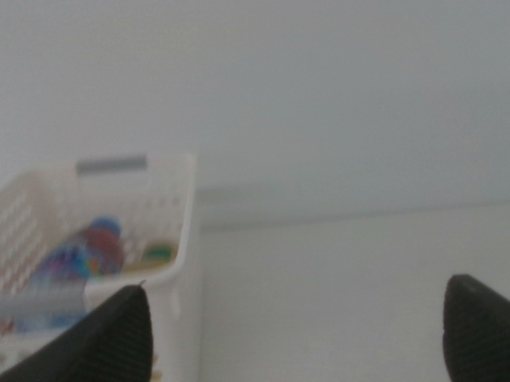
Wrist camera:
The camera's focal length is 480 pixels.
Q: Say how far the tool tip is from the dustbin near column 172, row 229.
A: Around 444 millimetres
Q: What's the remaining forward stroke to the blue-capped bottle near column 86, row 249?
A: Around 270 millimetres
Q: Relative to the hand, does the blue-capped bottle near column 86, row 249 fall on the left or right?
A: Left
